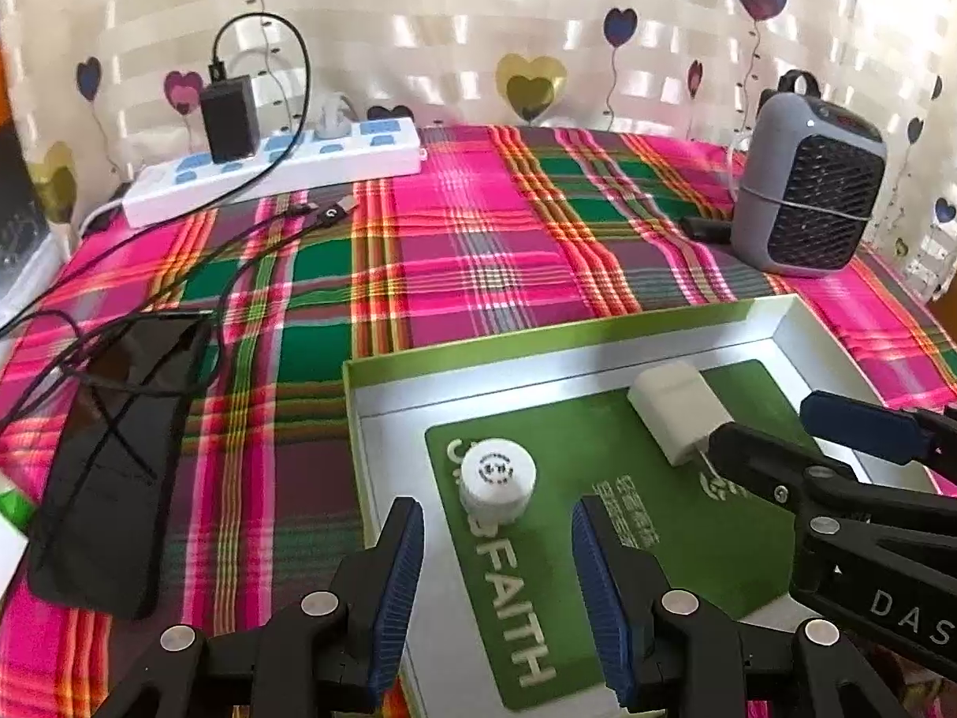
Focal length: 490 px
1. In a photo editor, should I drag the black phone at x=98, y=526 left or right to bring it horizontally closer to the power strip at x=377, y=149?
Right.
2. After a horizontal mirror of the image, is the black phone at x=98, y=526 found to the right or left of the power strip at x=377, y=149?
Right.
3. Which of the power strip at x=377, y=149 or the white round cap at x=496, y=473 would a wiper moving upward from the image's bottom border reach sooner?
The white round cap.
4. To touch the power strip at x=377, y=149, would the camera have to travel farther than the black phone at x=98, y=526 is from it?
Yes.
